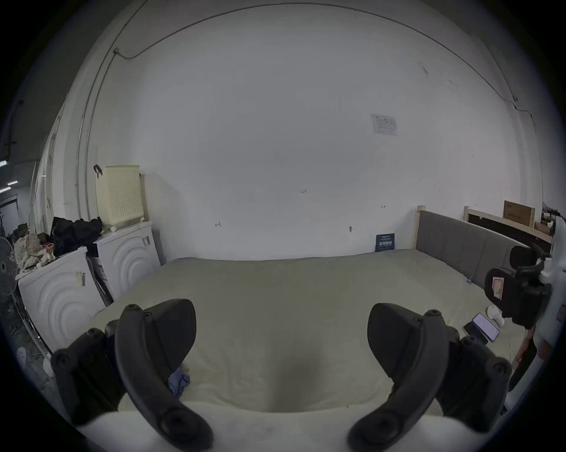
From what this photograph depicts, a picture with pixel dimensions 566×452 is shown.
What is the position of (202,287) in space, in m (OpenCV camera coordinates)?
(-0.443, 0.336, 0.814)

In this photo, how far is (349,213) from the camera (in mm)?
1126

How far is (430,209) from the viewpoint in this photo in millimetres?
1061

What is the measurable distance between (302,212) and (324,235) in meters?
0.227

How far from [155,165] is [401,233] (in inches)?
84.57

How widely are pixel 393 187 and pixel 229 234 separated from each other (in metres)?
1.294

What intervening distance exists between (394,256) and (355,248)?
0.300 m

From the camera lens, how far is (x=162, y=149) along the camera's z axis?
1.082m

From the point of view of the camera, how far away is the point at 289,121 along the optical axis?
1001 millimetres

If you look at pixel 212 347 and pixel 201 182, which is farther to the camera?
pixel 201 182

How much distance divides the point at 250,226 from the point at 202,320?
2.425ft

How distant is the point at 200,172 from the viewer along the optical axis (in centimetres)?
111.7

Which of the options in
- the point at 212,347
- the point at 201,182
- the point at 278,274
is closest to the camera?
the point at 212,347

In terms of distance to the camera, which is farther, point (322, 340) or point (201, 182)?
point (201, 182)

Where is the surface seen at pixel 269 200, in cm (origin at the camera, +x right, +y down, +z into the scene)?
(-9.2, -18.3, 113.7)

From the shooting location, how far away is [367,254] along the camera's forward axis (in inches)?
43.48

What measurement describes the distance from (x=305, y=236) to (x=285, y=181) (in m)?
0.408

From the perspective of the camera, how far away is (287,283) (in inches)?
33.57

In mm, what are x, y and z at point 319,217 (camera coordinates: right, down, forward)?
(251, -62, 1143)

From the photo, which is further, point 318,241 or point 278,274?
point 318,241

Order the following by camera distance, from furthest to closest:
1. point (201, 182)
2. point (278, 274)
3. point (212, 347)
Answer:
point (201, 182), point (278, 274), point (212, 347)

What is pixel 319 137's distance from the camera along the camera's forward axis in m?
1.019

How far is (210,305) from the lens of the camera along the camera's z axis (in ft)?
2.191
